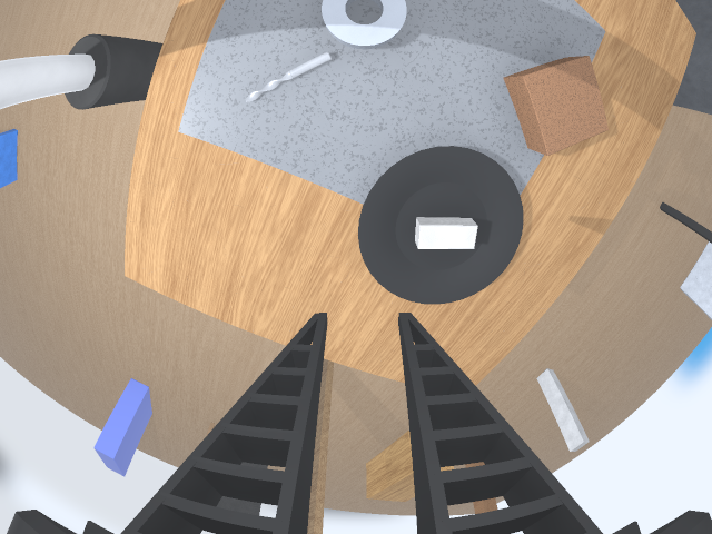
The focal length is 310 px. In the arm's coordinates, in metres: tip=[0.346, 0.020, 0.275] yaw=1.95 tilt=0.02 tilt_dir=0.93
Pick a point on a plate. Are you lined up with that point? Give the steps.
Plate: pixel (446, 196)
Spot straight below the gripper: (359, 185)
Gap right in the image ~ 0.088 m
Gap up in the image ~ -0.009 m
Image right, in the arm's axes = (cos(yaw), sin(yaw)) = (cos(1.95), sin(1.95)) = (-0.370, 0.929)
Image up, in the arm's axes = (-sin(yaw), cos(yaw)) = (-0.929, -0.370)
Move = gap right * image right + gap up * image up = 0.088 * (-0.370, 0.929) + (-0.009) * (-0.929, -0.370) = (-0.024, 0.085) m
Goal = tip + move = (0.346, 0.020) + (-0.024, 0.085) = (0.322, 0.105) m
Length of the move = sqrt((-0.024)**2 + 0.085**2) = 0.088 m
Lined up (within 0.02 m)? 0.088 >= 0.02, so no
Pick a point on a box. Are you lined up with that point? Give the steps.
Box: pixel (557, 104)
Spot straight below the gripper: (359, 185)
Gap right in the image ~ 0.180 m
Gap up in the image ~ 0.100 m
Image right, in the arm's axes = (cos(yaw), sin(yaw)) = (cos(1.95), sin(1.95)) = (-0.370, 0.929)
Image up, in the arm's axes = (-sin(yaw), cos(yaw)) = (-0.929, -0.370)
Move = gap right * image right + gap up * image up = 0.180 * (-0.370, 0.929) + 0.100 * (-0.929, -0.370) = (-0.160, 0.130) m
Goal = tip + move = (0.346, 0.020) + (-0.160, 0.130) = (0.186, 0.150) m
Length of the move = sqrt((-0.160)**2 + 0.130**2) = 0.206 m
Lined up (within 0.02 m)? 0.206 >= 0.02, so no
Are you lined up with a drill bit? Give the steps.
Drill bit: pixel (290, 75)
Spot straight below the gripper: (359, 185)
Gap right in the image ~ -0.060 m
Gap up in the image ~ 0.111 m
Image right, in the arm's axes = (cos(yaw), sin(yaw)) = (cos(1.95), sin(1.95)) = (-0.370, 0.929)
Image up, in the arm's axes = (-sin(yaw), cos(yaw)) = (-0.929, -0.370)
Move = gap right * image right + gap up * image up = -0.060 * (-0.370, 0.929) + 0.111 * (-0.929, -0.370) = (-0.081, -0.097) m
Goal = tip + move = (0.346, 0.020) + (-0.081, -0.097) = (0.265, -0.077) m
Length of the move = sqrt((-0.081)**2 + (-0.097)**2) = 0.126 m
Lined up (within 0.02 m)? 0.126 >= 0.02, so no
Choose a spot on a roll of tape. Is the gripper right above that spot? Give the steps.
Roll of tape: pixel (364, 32)
Spot straight below the gripper: (359, 185)
Gap right in the image ~ 0.005 m
Gap up in the image ~ 0.145 m
Image right, in the arm's axes = (cos(yaw), sin(yaw)) = (cos(1.95), sin(1.95)) = (-0.370, 0.929)
Image up, in the arm's axes = (-sin(yaw), cos(yaw)) = (-0.929, -0.370)
Move = gap right * image right + gap up * image up = 0.005 * (-0.370, 0.929) + 0.145 * (-0.929, -0.370) = (-0.137, -0.049) m
Goal = tip + move = (0.346, 0.020) + (-0.137, -0.049) = (0.209, -0.029) m
Length of the move = sqrt((-0.137)**2 + (-0.049)**2) = 0.145 m
Lined up (within 0.02 m)? 0.145 >= 0.02, so no
